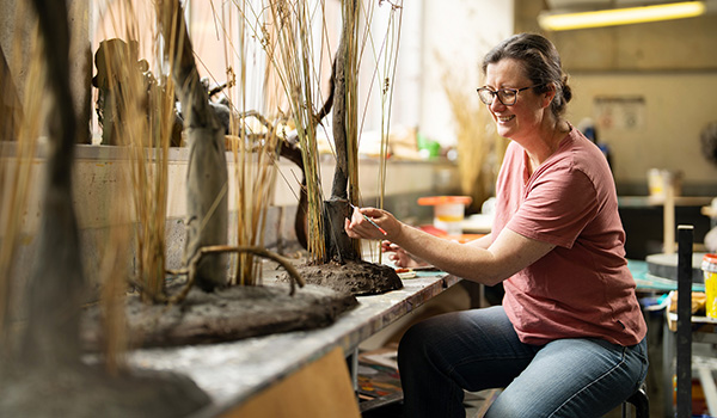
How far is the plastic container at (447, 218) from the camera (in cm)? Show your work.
Edges: (417, 201), (471, 201)
Physical span ~ 27.1 cm
Span in pixels = 471 - 417 = 54 px
Focal length ~ 660 px
Distance from the camera = focal length * physical span / span in pixels = 660 * 27.1 / 54 = 331.2 cm
